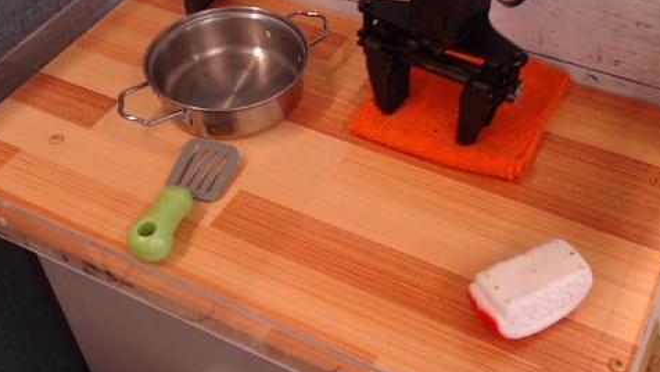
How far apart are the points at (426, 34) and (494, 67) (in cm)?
4.1
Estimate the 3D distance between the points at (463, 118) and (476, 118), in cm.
0.8
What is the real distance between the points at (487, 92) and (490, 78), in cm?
0.8
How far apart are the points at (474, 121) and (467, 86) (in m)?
0.022
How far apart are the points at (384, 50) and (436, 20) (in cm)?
4.3
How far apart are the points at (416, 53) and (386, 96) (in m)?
0.036
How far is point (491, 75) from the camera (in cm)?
45.4
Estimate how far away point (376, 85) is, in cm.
49.5
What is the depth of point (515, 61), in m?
0.442
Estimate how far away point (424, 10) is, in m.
0.447
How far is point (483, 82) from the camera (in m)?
0.452
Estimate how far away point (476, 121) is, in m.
0.467
